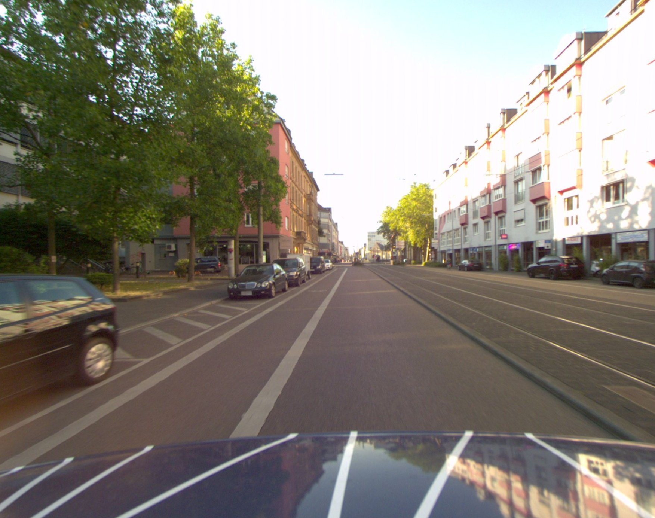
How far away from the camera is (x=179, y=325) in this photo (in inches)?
368

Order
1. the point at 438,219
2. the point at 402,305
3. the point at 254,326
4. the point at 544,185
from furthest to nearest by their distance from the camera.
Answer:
the point at 438,219 > the point at 544,185 > the point at 402,305 > the point at 254,326

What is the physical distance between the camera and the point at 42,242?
19.9m

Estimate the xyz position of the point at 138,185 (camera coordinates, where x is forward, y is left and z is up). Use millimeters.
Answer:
(12721, 6631, 2600)

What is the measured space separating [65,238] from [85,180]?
27.4ft

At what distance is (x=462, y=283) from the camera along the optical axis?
1662cm

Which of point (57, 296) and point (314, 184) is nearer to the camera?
point (57, 296)

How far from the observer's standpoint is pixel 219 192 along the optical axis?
63.9 feet

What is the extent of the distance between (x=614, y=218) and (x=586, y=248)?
3.27 metres

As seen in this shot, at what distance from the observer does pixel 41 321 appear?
427 centimetres

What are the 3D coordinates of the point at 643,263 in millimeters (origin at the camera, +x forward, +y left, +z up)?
(15836, -15905, -237)

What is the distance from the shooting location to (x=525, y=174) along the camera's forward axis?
32.1 meters

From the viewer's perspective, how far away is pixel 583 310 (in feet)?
27.0

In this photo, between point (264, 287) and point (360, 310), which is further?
point (264, 287)

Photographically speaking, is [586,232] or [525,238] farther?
[525,238]

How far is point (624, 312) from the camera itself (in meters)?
7.71

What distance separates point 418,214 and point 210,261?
179 ft

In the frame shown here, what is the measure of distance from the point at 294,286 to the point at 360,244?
55859 mm

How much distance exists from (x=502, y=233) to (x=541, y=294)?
27.3 meters

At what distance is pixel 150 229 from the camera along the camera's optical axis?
15427 mm

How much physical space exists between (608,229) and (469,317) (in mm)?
21948

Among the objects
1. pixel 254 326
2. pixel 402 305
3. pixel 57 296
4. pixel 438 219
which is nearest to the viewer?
pixel 57 296

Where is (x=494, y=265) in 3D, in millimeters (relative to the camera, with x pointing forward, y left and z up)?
(39685, -20299, -781)
